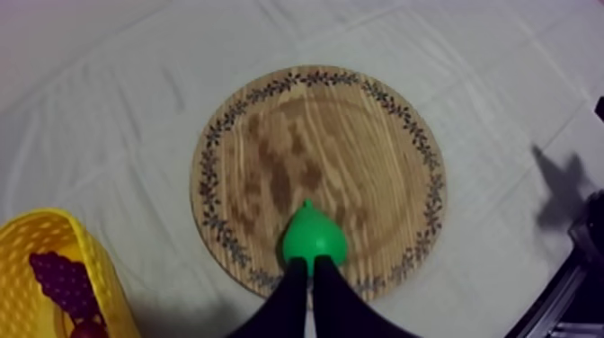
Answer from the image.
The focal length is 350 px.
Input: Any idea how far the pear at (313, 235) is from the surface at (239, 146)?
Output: The actual distance between the pear at (313, 235) and the surface at (239, 146) is close to 16.2 cm.
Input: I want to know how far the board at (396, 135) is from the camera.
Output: Seen from the camera, the board at (396, 135) lies at a depth of 45.3 cm.
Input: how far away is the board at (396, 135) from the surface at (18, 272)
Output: The distance separating the surface at (18, 272) and the board at (396, 135) is roughly 53.7 cm.
